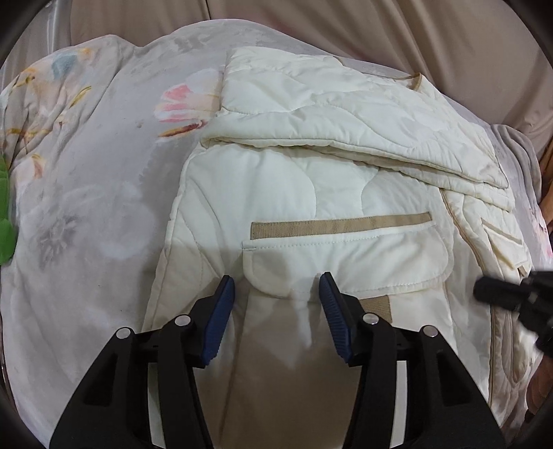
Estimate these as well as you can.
Q1. is the spot at (122, 171) nearer to camera compared to the spot at (252, 378)
A1. no

